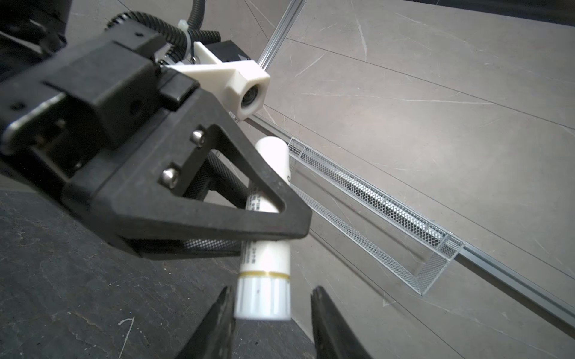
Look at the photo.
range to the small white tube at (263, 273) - 3 inches
